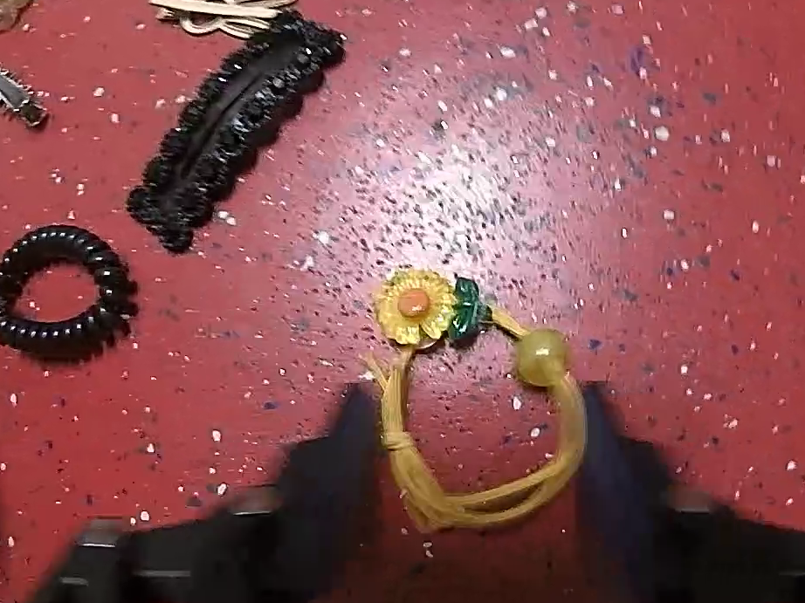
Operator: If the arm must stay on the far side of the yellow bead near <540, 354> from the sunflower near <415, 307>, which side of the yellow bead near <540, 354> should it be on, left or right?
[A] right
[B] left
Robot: [A] right
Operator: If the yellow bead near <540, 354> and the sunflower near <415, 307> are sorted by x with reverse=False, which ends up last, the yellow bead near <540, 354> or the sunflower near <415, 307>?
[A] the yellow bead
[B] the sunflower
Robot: [A] the yellow bead
